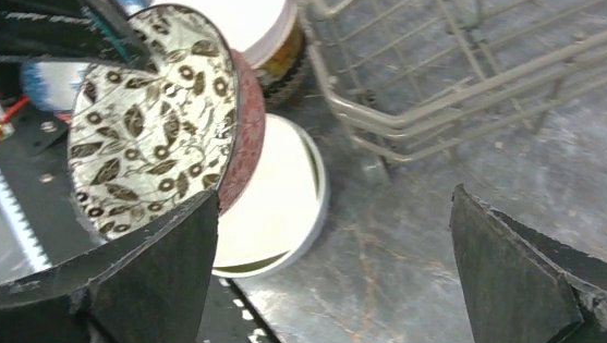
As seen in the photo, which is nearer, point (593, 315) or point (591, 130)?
point (593, 315)

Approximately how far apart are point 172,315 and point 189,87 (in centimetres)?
17.9

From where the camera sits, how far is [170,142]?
0.275 m

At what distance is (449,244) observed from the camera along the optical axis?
34.6cm

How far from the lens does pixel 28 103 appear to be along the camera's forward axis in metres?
0.501

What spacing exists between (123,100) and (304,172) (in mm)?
131

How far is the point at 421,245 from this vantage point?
352 mm

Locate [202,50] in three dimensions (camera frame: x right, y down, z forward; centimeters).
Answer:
(-5.3, -6.4, 24.9)

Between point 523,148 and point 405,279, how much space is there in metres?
0.136

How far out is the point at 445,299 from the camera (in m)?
0.335

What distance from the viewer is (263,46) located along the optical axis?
324 millimetres

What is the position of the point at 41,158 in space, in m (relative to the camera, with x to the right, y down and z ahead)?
(-0.254, -0.014, 0.478)

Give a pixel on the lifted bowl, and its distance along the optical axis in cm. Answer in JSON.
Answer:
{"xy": [153, 129], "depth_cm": 27.6}

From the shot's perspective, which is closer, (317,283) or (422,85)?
(317,283)

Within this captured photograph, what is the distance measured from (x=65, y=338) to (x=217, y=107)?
0.659 feet

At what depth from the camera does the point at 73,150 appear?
0.842 ft

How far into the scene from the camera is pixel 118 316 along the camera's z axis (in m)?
0.085

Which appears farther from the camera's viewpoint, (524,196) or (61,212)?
(61,212)
